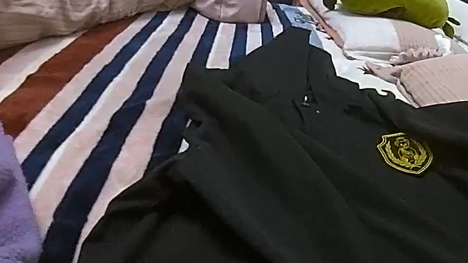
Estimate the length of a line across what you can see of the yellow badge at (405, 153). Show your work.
True size ≈ 8.1 cm
Endpoints: (381, 141), (429, 166)
Apparent size = √((429 - 381)² + (166 - 141)²) = 54 px
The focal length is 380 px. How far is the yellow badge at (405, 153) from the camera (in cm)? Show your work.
Distance = focal length · true size / apparent size = 380 · 8.1 / 54 = 57.0 cm
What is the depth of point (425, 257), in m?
0.356
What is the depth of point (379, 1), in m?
0.983
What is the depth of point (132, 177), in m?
0.365
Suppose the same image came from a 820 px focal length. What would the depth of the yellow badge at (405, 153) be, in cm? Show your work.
Distance = focal length · true size / apparent size = 820 · 8.1 / 54 = 123.0 cm
